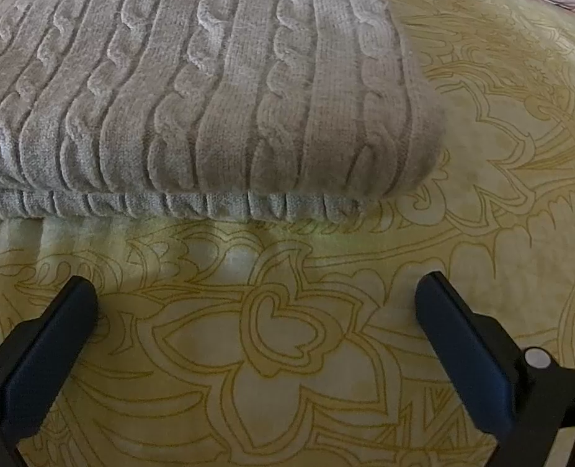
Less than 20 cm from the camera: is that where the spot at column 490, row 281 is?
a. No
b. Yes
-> b
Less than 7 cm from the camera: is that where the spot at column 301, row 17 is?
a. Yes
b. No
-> b
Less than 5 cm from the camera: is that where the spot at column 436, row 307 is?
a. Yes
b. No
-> b
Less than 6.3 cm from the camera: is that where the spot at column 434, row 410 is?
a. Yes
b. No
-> b
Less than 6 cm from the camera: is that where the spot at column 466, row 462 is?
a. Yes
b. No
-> b
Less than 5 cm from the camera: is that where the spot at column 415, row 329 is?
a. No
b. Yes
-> a
